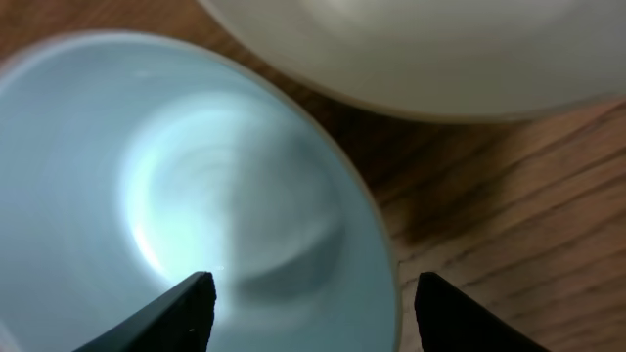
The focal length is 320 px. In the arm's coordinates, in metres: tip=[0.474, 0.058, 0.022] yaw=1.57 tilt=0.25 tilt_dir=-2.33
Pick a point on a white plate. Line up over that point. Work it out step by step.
White plate: at (431, 60)
Spot straight below the gripper: (323, 247)
Offset right in the picture ≈ 0.033 m
Offset up in the picture ≈ 0.067 m
Picture right, in the arm's axes = (cos(yaw), sin(yaw)) = (cos(1.57), sin(1.57)) = (0.001, 1.000)
Picture up, in the arm's axes = (-sin(yaw), cos(yaw)) = (-1.000, 0.001)
Move = offset right · picture right + offset up · picture up = 0.033 · (0.001, 1.000) + 0.067 · (-1.000, 0.001) = (-0.067, 0.033) m
New position = tip + move = (0.474, 0.058) + (-0.067, 0.033) = (0.407, 0.091) m
Length of the move = √((-0.067)² + 0.033²) = 0.075 m
Lined up before the move (within 0.02 m)? 0.075 ≥ 0.02, so no
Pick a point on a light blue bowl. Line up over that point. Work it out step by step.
Light blue bowl: at (174, 175)
Spot straight below the gripper: (323, 247)
Offset right in the picture ≈ -0.061 m
Offset up in the picture ≈ 0.025 m
Picture right, in the arm's axes = (cos(yaw), sin(yaw)) = (cos(1.57), sin(1.57)) = (0.001, 1.000)
Picture up, in the arm's axes = (-sin(yaw), cos(yaw)) = (-1.000, 0.001)
Move = offset right · picture right + offset up · picture up = -0.061 · (0.001, 1.000) + 0.025 · (-1.000, 0.001) = (-0.025, -0.061) m
New position = tip + move = (0.474, 0.058) + (-0.025, -0.061) = (0.449, -0.003) m
Length of the move = √((-0.025)² + (-0.061)²) = 0.066 m
Lined up before the move (within 0.02 m)? 0.066 ≥ 0.02, so no
